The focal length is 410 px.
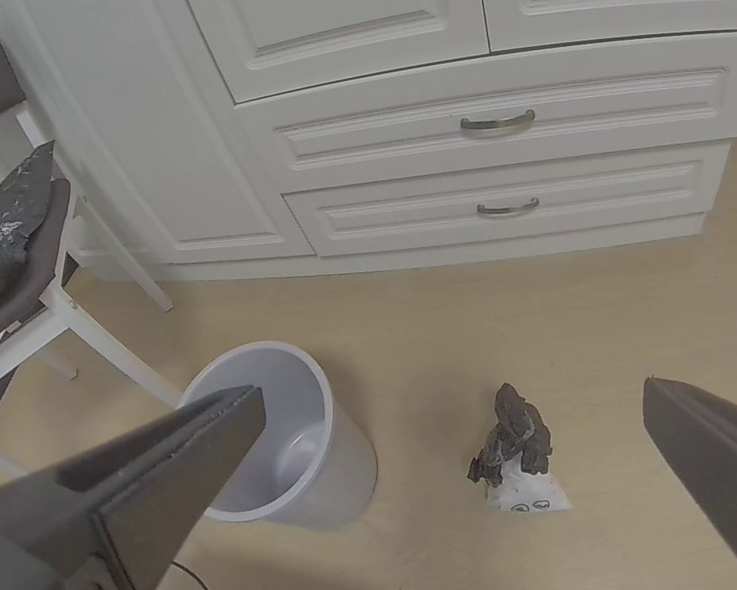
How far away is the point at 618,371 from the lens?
0.61 meters

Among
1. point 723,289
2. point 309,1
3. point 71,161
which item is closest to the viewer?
point 309,1

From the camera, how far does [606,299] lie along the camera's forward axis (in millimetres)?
683

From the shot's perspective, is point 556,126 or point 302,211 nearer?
point 556,126

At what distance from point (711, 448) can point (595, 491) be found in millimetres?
586

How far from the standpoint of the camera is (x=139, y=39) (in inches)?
20.56

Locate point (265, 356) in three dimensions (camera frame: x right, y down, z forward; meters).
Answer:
(-0.139, 0.086, 0.576)

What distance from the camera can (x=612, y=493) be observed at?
0.52 meters

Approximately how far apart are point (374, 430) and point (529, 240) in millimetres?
444

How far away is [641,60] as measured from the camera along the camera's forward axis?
1.317 feet

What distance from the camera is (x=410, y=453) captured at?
662 mm

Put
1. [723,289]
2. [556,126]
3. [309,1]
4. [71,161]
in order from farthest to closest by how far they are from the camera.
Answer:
[71,161]
[723,289]
[556,126]
[309,1]

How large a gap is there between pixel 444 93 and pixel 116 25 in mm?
523

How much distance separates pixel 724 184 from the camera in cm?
70.4

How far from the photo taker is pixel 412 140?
1.934 ft

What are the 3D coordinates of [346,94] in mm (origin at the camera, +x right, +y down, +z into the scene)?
(-38, -279, 539)

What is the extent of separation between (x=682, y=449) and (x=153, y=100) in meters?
0.78

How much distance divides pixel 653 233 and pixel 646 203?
9.9 cm

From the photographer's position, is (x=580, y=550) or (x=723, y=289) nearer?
(x=580, y=550)

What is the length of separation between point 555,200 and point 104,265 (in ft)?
3.90

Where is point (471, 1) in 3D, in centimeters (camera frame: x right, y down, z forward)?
(11.8, -35.4, 40.5)

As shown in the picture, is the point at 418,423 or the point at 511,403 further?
the point at 418,423

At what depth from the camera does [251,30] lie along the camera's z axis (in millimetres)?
490
